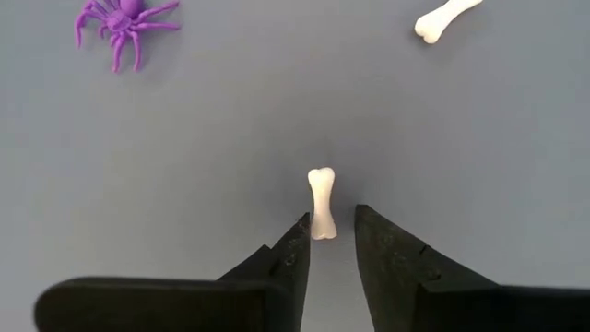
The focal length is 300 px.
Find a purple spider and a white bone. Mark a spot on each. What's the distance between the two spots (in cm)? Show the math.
Purple spider: pixel (121, 22), depth ~ 10.0 cm
White bone: pixel (322, 203), depth ~ 10.6 cm
Gap across the image ~ 9.2 cm
Depth gap = 10.6 - 10.0 = 0.6 cm
Distance = sqrt(gap across the image**2 + depth gap**2) = sqrt(9.2**2 + 0.6**2) = 9.2 cm
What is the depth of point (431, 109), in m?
0.106
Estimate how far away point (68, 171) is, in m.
0.110
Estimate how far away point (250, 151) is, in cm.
10.8
